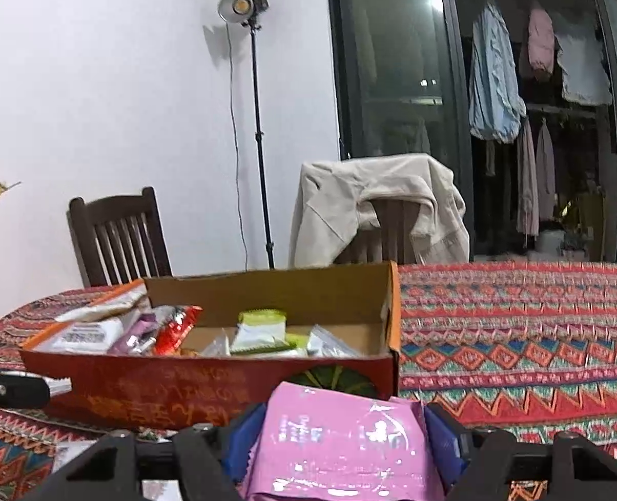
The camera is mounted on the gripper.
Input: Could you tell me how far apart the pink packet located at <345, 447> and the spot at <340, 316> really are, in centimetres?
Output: 32.9cm.
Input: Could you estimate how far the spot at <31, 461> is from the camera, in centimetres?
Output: 21.0cm.
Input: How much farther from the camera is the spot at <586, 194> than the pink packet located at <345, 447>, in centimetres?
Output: 293.9cm.
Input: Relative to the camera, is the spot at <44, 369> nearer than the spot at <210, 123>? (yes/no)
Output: Yes.
